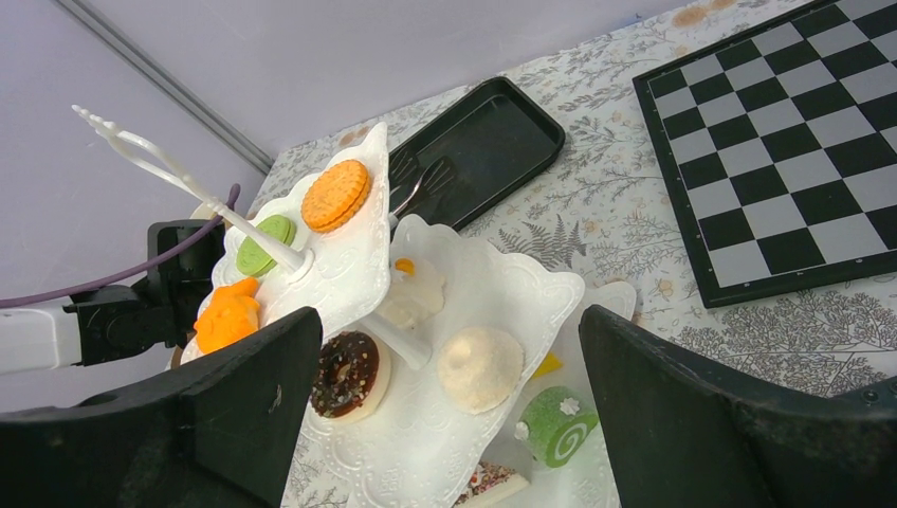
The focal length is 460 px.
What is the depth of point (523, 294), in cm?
30.9
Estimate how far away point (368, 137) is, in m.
0.287
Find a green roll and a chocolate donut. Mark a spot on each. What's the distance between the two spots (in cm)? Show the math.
Green roll: at (554, 423), depth ≈ 34.3 cm
Chocolate donut: at (348, 373), depth ≈ 34.2 cm
Offset in the image plane ≈ 15.9 cm
Depth offset = 34.3 - 34.2 = 0.1 cm
Distance = √(offset in the image plane² + depth offset²) = √(15.9² + 0.1²) = 15.9 cm
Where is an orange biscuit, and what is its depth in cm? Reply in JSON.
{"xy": [335, 195], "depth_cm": 26.3}
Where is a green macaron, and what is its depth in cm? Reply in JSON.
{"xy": [278, 227], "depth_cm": 29.0}
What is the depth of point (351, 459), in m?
0.316
